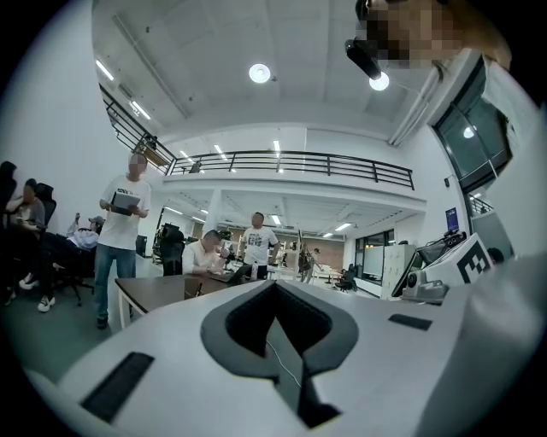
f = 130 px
Along the camera's depth axis, how much farther is the spot at pixel [323, 253] than the spot at pixel [351, 154], in feet? No need to be exact. Just the number. 10
hey which is further back, the spot at pixel [301, 180] or the spot at pixel [359, 146] spot at pixel [359, 146]
From where this photo was taken, how far away is the spot at pixel [317, 181], in feet? No need to be exact. Just the number. 8
